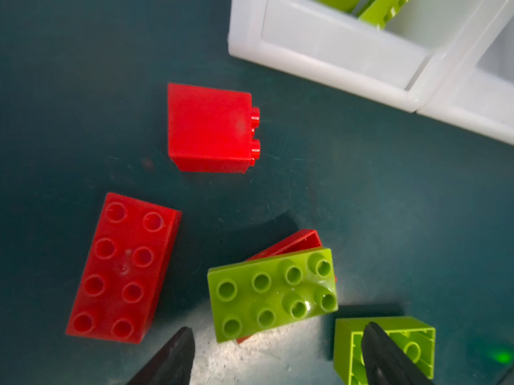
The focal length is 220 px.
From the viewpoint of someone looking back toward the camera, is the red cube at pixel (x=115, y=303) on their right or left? right
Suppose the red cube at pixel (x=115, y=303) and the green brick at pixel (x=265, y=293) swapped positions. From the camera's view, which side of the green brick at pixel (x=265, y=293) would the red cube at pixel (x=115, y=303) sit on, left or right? right
